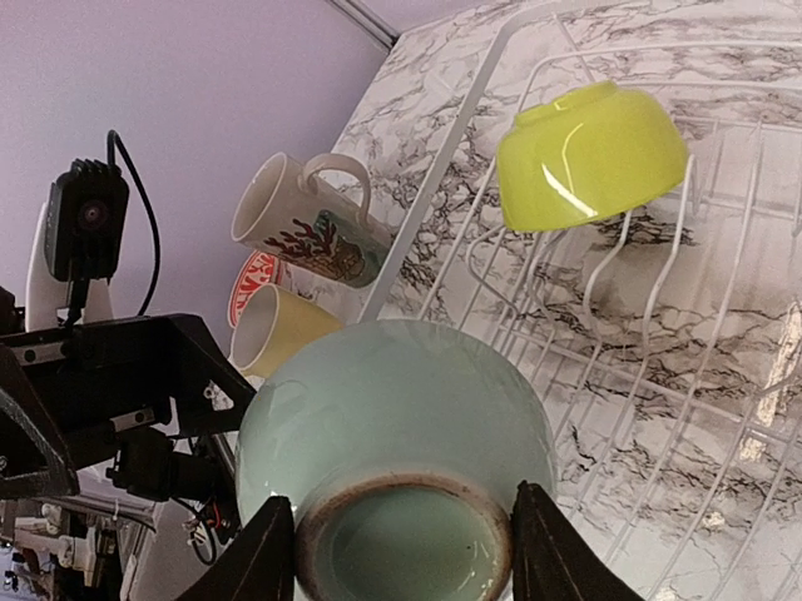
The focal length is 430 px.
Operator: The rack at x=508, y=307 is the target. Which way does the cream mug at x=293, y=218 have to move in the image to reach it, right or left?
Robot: Right.
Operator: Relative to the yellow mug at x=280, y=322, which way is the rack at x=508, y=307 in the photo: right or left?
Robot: Right.
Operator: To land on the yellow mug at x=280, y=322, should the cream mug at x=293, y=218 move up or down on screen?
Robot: Down.
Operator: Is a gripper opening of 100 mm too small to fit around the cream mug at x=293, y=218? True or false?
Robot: True.
